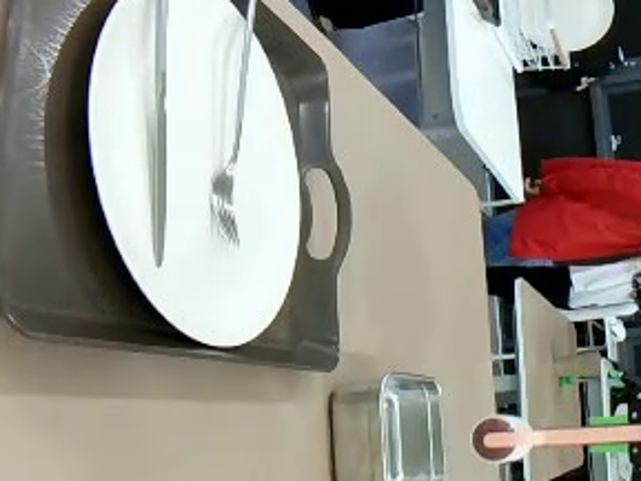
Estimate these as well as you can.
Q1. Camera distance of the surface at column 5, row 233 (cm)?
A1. 38.7

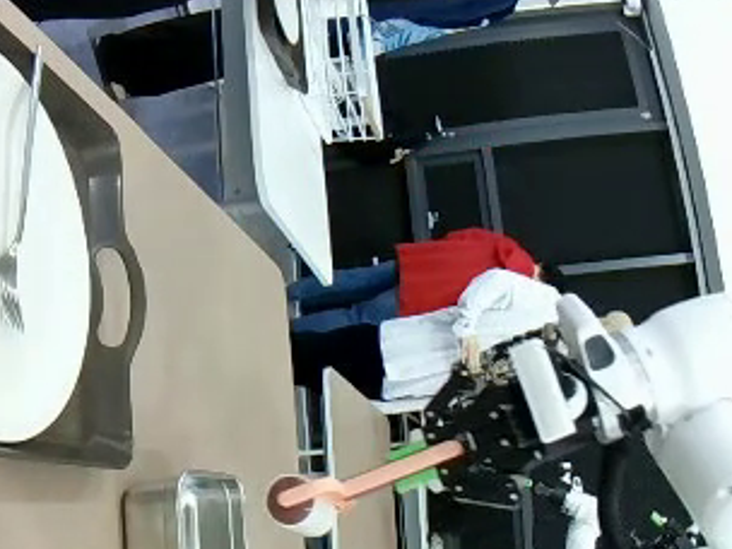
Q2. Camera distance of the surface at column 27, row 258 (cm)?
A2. 55.3

